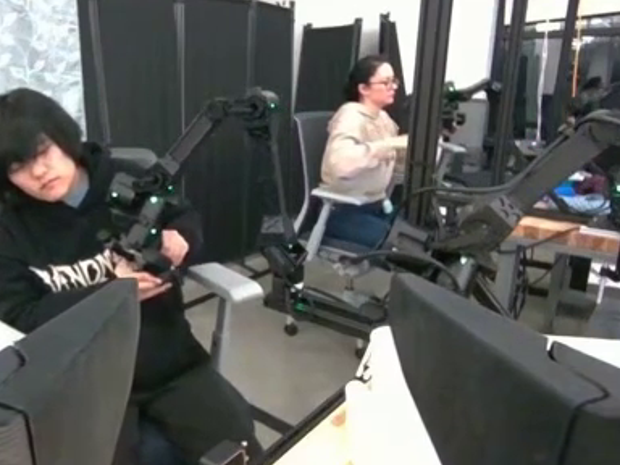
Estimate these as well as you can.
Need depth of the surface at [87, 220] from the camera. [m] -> 0.91
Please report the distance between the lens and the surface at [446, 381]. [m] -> 0.09
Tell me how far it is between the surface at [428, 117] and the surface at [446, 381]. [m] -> 0.72
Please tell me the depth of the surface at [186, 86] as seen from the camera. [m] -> 2.70
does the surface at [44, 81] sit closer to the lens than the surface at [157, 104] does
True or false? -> true
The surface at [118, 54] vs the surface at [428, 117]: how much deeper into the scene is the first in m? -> 1.59
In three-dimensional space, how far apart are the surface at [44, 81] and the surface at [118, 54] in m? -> 0.41
